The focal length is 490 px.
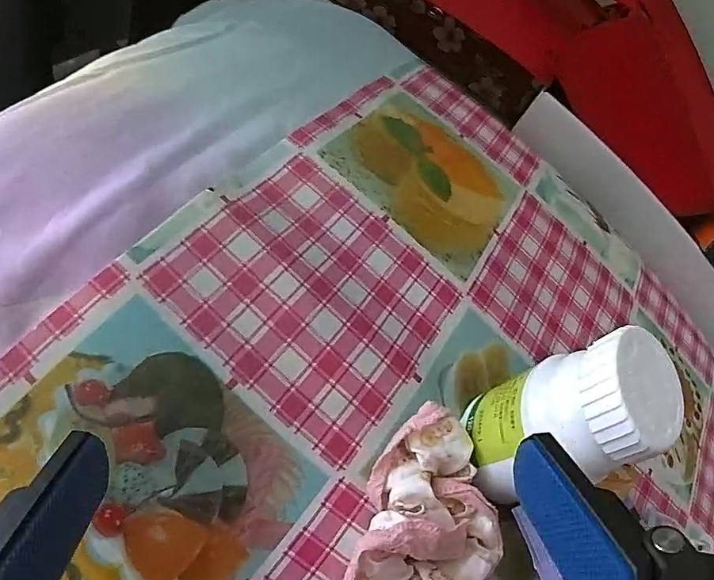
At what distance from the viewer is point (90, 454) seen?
0.092m

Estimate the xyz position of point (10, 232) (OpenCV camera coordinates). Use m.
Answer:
(-0.157, -0.027, 0.180)

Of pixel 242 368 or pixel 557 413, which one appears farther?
pixel 242 368

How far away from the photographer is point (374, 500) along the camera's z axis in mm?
194

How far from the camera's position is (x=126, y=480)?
0.520ft

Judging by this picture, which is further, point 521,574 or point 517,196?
point 517,196

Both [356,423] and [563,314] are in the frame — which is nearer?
[356,423]

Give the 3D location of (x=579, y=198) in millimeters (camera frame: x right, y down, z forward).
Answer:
(188, -76, 374)

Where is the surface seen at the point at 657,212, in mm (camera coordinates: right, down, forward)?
(285, -73, 393)

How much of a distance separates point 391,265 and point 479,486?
0.406 feet

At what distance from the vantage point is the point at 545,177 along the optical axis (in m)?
0.366

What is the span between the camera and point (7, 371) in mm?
154

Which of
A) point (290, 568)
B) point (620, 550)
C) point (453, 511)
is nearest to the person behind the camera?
point (620, 550)

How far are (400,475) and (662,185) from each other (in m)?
0.375

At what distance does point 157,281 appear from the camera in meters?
0.200

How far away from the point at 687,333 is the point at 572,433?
0.956ft

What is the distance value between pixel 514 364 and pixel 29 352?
9.71 inches

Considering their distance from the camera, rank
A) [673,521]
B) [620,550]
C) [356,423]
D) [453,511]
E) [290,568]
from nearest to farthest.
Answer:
[620,550]
[290,568]
[453,511]
[356,423]
[673,521]

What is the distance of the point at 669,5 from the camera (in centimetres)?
45.0

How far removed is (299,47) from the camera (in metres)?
0.327

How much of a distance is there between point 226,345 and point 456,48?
19.15 inches

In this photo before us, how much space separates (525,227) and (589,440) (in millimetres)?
196

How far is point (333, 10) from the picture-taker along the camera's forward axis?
1.230ft
